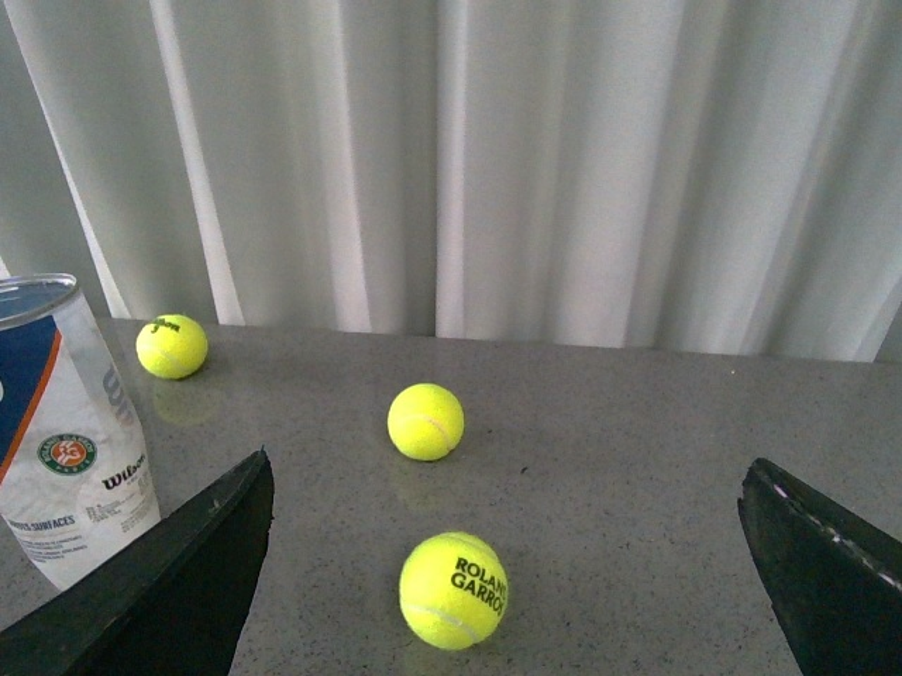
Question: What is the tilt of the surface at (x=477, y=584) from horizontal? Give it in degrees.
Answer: 40°

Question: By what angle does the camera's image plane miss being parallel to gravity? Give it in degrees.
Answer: 29°

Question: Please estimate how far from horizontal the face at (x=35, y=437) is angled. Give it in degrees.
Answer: 82°

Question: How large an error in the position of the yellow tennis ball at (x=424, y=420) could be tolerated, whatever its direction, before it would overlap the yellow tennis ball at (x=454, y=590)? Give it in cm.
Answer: 12.4 centimeters

